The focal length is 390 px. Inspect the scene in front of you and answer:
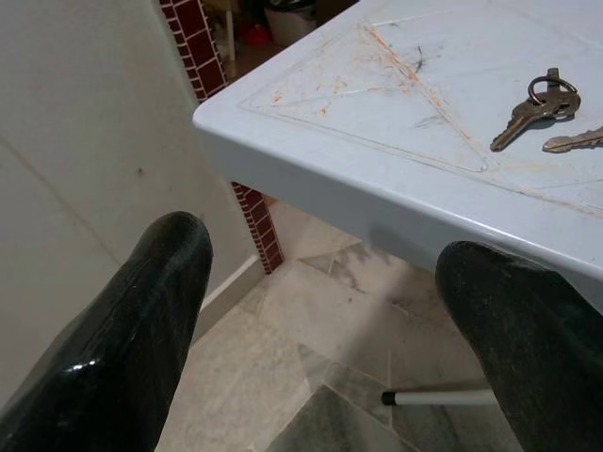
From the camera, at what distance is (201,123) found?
25.6 cm

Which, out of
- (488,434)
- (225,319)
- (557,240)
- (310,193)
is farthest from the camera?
(225,319)

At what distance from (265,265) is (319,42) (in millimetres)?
752

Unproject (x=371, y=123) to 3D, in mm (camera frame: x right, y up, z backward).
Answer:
(40, 60, -221)

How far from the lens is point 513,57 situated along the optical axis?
0.247 metres

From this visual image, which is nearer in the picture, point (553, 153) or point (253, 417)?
point (553, 153)

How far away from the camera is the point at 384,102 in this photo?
23.5 cm

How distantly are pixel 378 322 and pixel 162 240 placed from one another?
0.875 m

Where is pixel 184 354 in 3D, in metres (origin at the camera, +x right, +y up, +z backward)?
(-0.026, -0.028, -0.085)

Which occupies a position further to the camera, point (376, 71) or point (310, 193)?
point (376, 71)

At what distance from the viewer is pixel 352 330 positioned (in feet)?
2.956

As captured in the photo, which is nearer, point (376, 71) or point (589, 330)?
point (589, 330)

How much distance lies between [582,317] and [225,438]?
88.6cm

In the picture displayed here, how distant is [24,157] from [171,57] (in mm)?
273

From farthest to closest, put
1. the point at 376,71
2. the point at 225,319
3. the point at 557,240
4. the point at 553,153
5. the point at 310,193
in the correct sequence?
the point at 225,319 → the point at 376,71 → the point at 310,193 → the point at 553,153 → the point at 557,240

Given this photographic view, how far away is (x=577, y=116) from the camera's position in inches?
7.60

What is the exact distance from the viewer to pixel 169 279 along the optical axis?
72mm

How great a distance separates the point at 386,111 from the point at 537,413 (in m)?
0.191

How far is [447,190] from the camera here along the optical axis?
0.174m

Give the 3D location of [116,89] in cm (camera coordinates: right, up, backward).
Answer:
(-29.6, 21.9, -60.1)

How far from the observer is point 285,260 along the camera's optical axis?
106.9 cm

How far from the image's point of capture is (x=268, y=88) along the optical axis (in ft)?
0.901

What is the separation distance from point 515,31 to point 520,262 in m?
0.268
